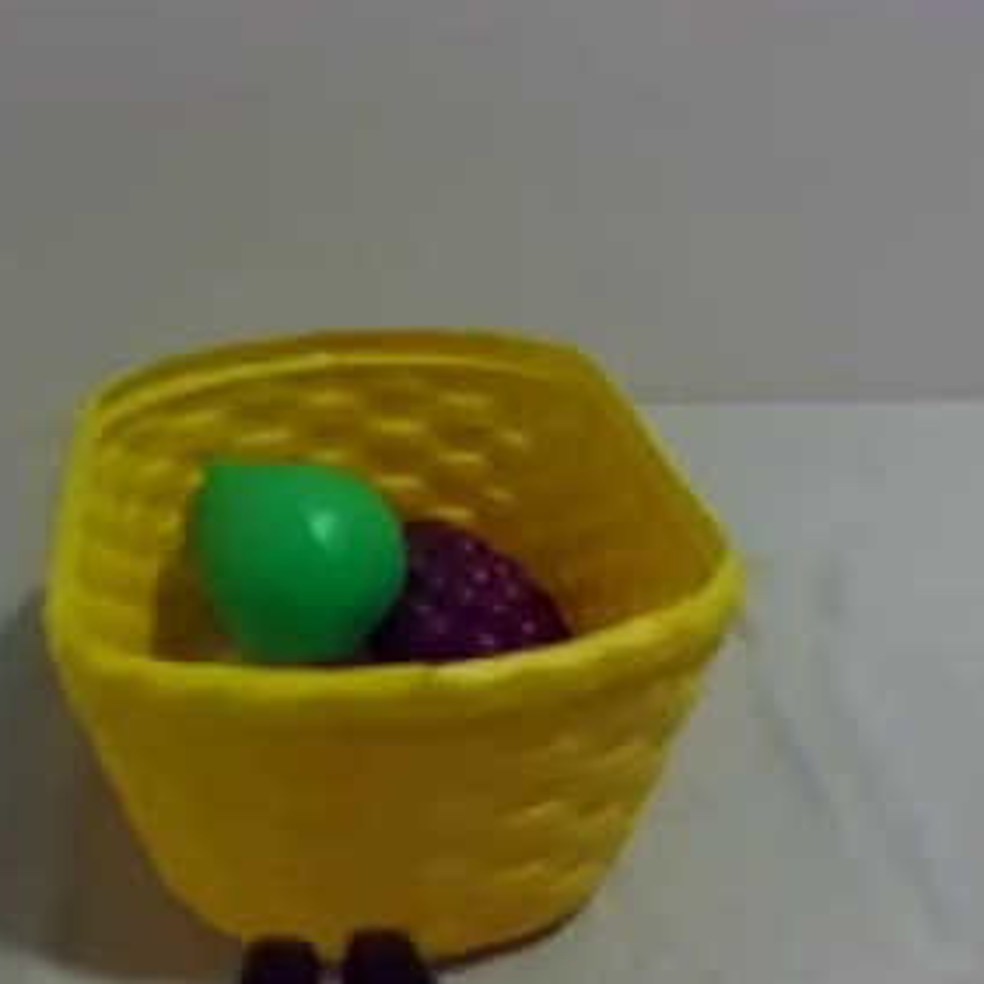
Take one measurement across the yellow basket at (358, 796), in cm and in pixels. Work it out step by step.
Real size: about 16.7 cm
Edges: (50, 644), (716, 644)
Size in pixels = 716 - 50 = 666 px
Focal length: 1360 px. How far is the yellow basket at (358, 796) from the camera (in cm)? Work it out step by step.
Distance from the camera = focal length * real size / size in pixels = 1360 * 16.7 / 666 = 34.1 cm
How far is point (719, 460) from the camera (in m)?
0.629
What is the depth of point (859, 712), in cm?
45.8
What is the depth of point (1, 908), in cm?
41.4
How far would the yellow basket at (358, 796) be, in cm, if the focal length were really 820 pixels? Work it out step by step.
Distance from the camera = focal length * real size / size in pixels = 820 * 16.7 / 666 = 20.6 cm
